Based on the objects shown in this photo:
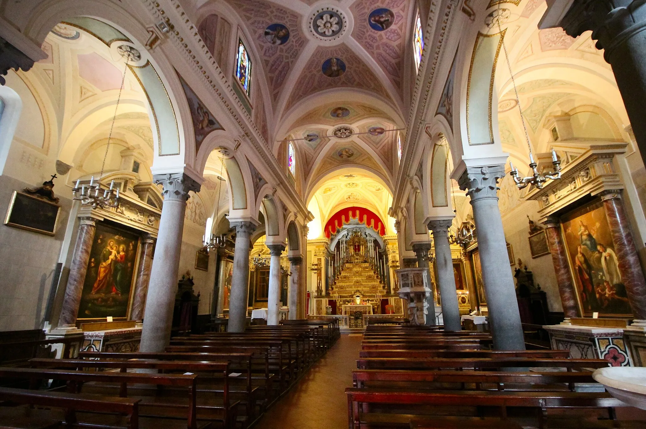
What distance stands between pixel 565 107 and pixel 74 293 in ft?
49.2

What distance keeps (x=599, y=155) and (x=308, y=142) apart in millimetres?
12199

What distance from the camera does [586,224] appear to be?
8.52 meters

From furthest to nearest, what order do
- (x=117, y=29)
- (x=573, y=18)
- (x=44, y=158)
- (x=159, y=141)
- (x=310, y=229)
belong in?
(x=310, y=229) > (x=44, y=158) > (x=159, y=141) > (x=117, y=29) > (x=573, y=18)

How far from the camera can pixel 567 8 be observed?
2777 millimetres

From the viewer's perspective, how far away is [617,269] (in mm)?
7543

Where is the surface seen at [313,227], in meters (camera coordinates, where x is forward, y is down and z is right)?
(24.72, 1.02, -0.80)

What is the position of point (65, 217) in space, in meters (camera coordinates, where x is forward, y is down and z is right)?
(8.52, 0.07, -7.11)

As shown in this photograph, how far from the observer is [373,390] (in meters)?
2.16

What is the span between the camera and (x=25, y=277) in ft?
24.1

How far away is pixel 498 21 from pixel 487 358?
517 cm

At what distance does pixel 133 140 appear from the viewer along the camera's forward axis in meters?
10.9

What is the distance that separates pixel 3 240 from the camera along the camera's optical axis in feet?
22.6

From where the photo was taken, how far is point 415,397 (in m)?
2.03

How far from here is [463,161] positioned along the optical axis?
236 inches

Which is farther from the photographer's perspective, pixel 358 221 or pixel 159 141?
pixel 358 221

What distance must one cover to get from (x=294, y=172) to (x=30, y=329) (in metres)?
11.7

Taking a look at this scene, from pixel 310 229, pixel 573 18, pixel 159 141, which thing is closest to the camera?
pixel 573 18

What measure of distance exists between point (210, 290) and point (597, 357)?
14612 millimetres

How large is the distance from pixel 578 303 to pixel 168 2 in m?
12.5

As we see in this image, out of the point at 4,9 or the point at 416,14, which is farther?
the point at 416,14

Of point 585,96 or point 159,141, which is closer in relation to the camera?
point 159,141

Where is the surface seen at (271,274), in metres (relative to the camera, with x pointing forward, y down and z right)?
(13.95, 2.70, -2.33)
